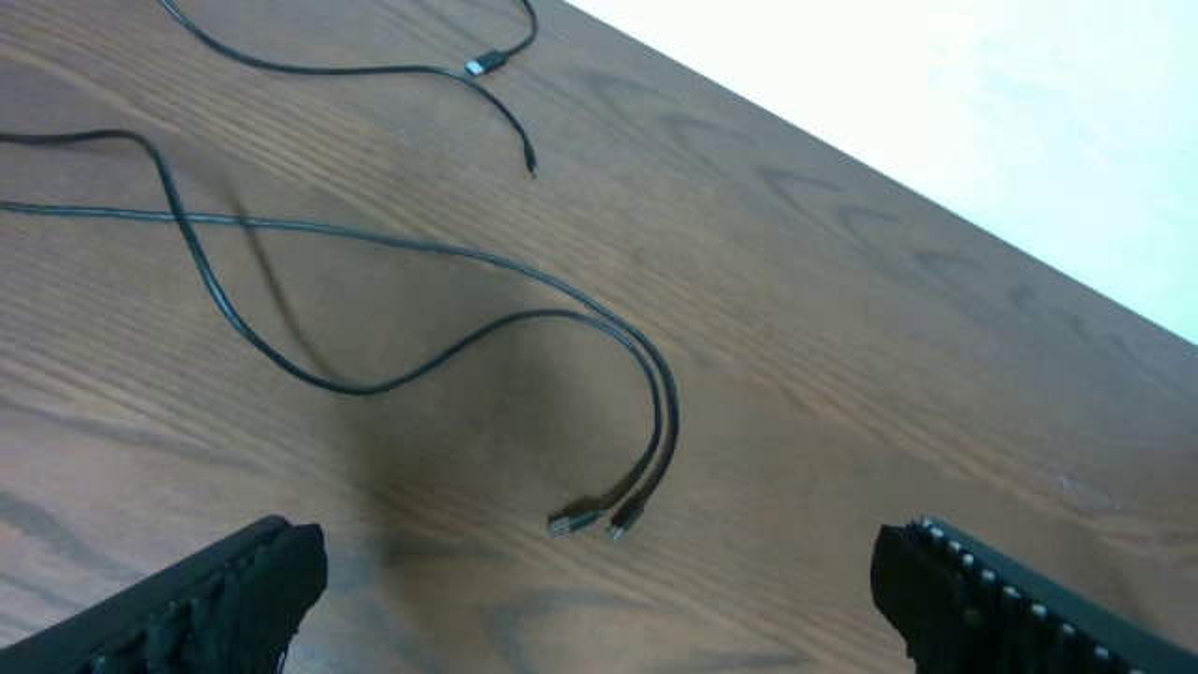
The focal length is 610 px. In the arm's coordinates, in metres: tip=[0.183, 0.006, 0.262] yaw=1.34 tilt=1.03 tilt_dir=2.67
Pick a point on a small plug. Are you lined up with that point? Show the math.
Small plug: at (581, 513)
Where the gripper would land if lowered vertically: (403, 644)
Offset right in the image ≈ 0.095 m
Offset up in the image ≈ 0.076 m
Image right, in the arm's axes = (cos(yaw), sin(yaw)) = (cos(1.34), sin(1.34)) = (0.229, 0.973)
Image up, in the arm's axes = (-sin(yaw), cos(yaw)) = (-0.973, 0.229)
Move = offset right × image right + offset up × image up = 0.095 × (0.229, 0.973) + 0.076 × (-0.973, 0.229) = (-0.052, 0.110) m
New position = tip + move = (0.183, 0.006) + (-0.052, 0.110) = (0.131, 0.116) m
Distance to move = √((-0.052)² + 0.110²) = 0.122 m
Lined up (within 0.02 m)? 0.122 ≥ 0.02, so no
